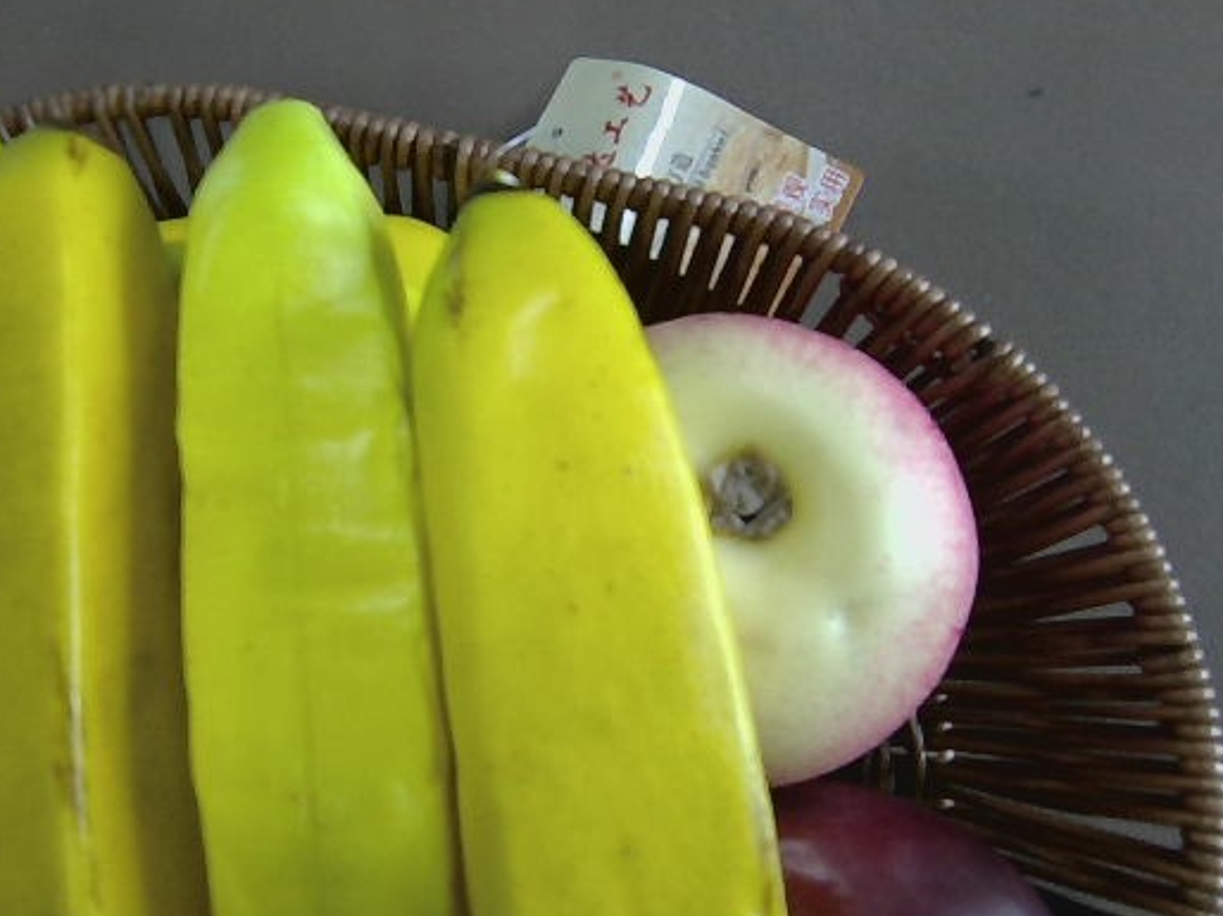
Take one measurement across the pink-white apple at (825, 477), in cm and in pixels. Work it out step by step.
Physical size ≈ 6.7 cm
Opposite edges: (784, 325), (894, 732)
Apparent size = √((894 - 784)² + (732 - 325)²) = 422 px
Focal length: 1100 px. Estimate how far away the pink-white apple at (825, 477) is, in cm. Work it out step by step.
Depth = focal length · physical size / apparent size = 1100 · 6.7 / 422 = 17.5 cm
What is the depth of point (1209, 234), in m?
0.237
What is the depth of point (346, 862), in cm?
12.7
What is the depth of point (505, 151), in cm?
20.9
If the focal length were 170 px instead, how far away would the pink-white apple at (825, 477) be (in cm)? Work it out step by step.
Depth = focal length · physical size / apparent size = 170 · 6.7 / 422 = 2.7 cm
